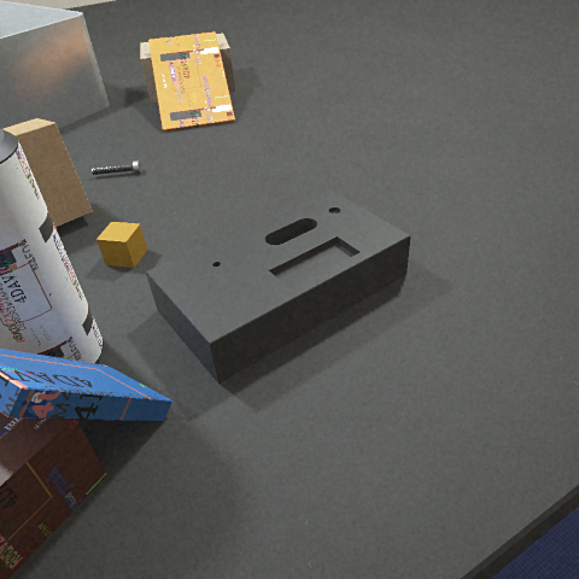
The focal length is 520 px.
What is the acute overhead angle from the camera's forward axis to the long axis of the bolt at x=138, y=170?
87°

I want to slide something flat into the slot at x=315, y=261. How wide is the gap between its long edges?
1 inch

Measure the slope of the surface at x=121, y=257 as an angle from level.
90°

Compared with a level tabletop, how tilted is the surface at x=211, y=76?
28°

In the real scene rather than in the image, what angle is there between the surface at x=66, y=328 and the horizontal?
90°

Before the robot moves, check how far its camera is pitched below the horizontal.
40°

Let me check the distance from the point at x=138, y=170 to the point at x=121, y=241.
6 inches

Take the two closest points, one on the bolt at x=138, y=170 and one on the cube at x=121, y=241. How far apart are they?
4 inches

